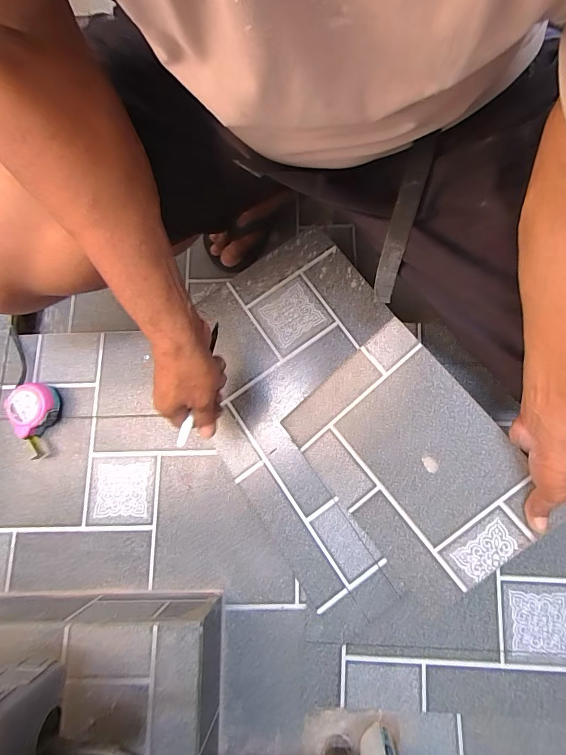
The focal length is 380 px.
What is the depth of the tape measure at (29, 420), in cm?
54.4
